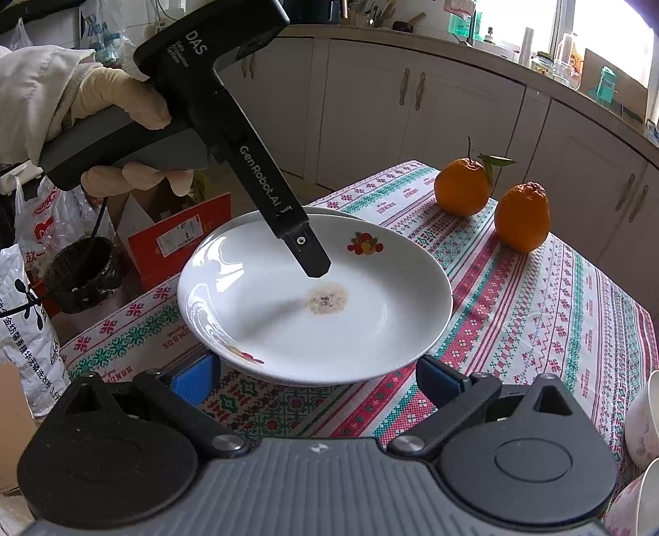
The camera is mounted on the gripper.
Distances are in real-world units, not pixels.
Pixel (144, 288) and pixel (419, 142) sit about 1013 mm from each other.
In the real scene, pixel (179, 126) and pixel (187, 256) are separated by 699 mm, point to point.
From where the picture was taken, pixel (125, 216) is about 823 mm away.
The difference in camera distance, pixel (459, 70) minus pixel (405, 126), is -246 mm.
